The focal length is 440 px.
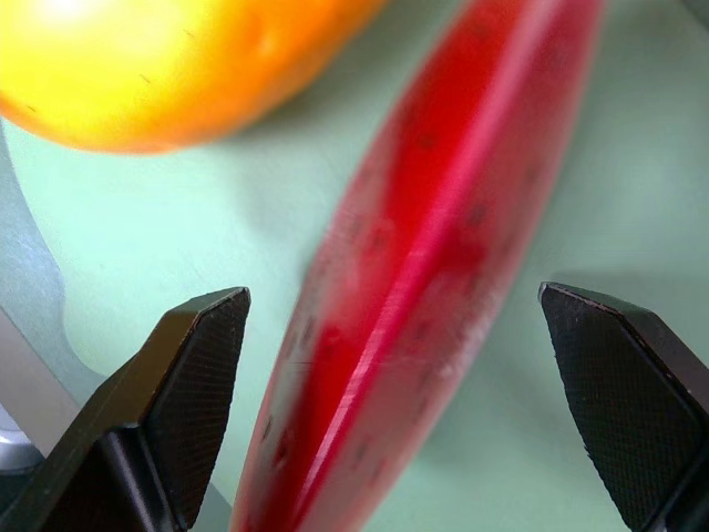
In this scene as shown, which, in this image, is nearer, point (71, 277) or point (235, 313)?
point (235, 313)

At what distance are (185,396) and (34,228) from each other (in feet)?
0.366

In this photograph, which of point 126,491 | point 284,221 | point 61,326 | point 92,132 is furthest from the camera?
point 61,326

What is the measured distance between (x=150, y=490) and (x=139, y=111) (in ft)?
0.202

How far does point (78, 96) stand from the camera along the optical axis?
75 mm

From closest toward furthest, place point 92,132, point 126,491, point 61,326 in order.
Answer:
point 126,491, point 92,132, point 61,326

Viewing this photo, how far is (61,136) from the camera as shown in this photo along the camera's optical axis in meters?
0.081

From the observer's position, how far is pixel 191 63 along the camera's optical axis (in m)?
0.072

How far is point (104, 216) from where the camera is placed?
13.4 centimetres

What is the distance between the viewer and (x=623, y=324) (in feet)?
0.239

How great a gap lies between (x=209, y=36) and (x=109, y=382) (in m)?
0.056

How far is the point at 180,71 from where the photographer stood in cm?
7.2

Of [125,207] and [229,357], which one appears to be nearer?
[229,357]

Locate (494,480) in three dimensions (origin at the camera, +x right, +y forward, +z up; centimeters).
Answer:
(3.6, 10.6, -5.3)

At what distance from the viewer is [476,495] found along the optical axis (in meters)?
0.109

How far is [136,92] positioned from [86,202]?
0.075 metres

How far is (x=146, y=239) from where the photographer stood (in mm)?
132

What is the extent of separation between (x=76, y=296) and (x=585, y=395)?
5.86 inches

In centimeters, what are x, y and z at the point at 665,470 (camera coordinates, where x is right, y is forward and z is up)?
(4.6, 6.3, -3.0)

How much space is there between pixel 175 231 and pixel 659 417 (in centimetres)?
12.1

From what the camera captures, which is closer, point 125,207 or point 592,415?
point 592,415

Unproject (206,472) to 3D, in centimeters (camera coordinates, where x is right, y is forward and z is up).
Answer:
(-2.4, 7.4, -3.5)

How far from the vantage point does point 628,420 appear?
0.070 meters
